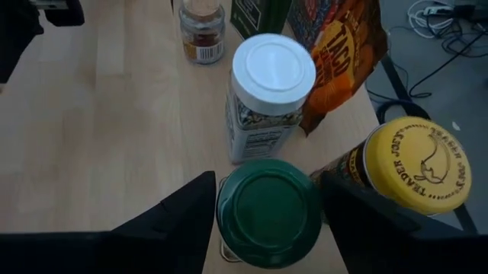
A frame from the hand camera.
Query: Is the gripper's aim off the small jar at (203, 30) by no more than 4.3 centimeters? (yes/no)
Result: No
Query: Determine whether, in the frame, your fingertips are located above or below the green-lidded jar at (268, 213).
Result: The fingertips appear above the green-lidded jar at (268, 213) in the frame.
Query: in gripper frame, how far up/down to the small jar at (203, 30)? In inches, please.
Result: Shift 2.7 inches up.
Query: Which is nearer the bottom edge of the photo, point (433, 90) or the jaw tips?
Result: The jaw tips are nearer the bottom of the photo than point (433, 90).
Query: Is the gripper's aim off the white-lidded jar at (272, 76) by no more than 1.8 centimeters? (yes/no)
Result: No
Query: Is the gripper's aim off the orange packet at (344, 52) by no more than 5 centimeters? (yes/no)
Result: No
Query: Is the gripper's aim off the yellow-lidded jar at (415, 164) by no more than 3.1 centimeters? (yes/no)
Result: No
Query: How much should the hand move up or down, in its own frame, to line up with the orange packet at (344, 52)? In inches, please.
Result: You'd move 2.0 inches up.
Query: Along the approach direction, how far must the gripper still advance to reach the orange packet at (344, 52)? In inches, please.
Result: Approx. 3.4 inches.
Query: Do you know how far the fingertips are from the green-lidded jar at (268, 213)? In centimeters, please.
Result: Something like 2.9 centimeters.
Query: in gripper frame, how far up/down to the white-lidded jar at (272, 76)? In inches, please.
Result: It's 1.6 inches up.
